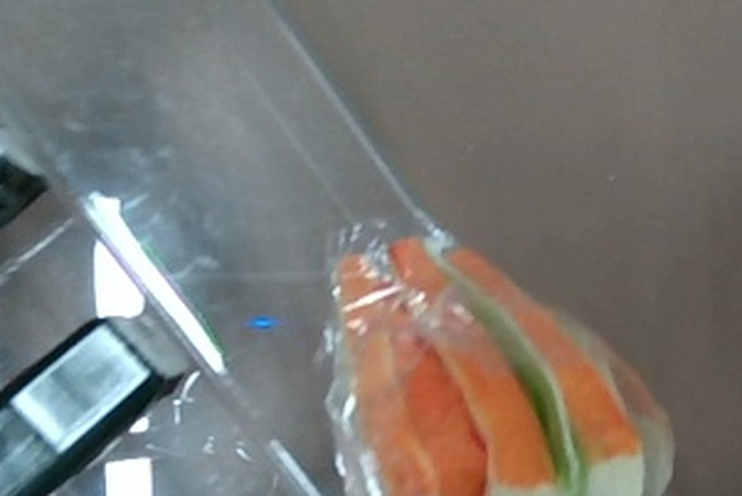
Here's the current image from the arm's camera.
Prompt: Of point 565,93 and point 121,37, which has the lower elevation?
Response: point 565,93

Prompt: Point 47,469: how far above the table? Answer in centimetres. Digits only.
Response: 14.4

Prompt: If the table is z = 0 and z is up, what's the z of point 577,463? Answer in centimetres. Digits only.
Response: 25.7

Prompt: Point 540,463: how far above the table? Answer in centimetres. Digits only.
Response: 25.3

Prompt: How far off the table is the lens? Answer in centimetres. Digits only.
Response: 42.6

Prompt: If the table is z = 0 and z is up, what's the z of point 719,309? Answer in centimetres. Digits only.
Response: 0.0

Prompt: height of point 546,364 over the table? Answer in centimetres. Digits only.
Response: 23.6

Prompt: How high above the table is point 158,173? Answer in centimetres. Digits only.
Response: 14.7

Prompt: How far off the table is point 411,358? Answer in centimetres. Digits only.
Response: 22.4

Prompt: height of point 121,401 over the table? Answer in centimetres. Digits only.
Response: 14.3

